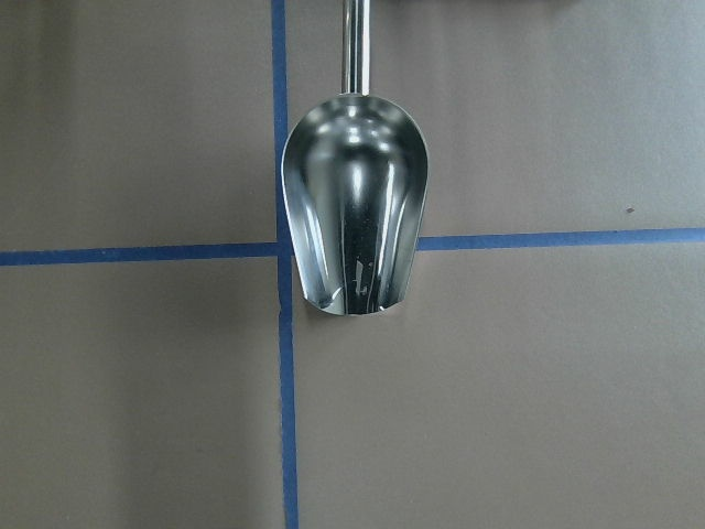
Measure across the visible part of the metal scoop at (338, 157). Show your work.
Actual size ~ 9.4 cm
Edge pixels: (283, 157), (426, 157)
Apparent size = 426 - 283 = 143 px
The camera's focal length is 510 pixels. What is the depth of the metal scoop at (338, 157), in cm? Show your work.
Distance = focal length * actual size / apparent size = 510 * 9.4 / 143 = 33.5 cm
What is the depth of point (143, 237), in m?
0.36
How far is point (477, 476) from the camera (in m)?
0.36
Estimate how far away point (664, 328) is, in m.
0.38
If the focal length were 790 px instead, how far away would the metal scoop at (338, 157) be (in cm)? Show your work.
Distance = focal length * actual size / apparent size = 790 * 9.4 / 143 = 51.9 cm
